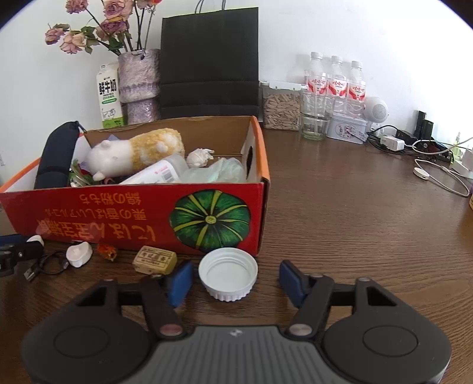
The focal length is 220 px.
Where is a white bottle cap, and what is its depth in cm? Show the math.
Location: (227, 271)
Edges: (199, 274), (257, 274)
Size in pixels = 257 - 199 = 58 px
Physical size ~ 4.1 cm
Distance = focal length * physical size / size in pixels = 220 * 4.1 / 58 = 15.6 cm
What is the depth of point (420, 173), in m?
0.340
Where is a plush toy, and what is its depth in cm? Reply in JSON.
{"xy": [118, 157], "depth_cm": 24.9}
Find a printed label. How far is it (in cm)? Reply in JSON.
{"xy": [337, 87], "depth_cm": 48.8}
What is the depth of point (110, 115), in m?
0.545
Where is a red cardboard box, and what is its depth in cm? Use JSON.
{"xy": [194, 219], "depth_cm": 15.7}
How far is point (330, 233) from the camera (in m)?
0.209
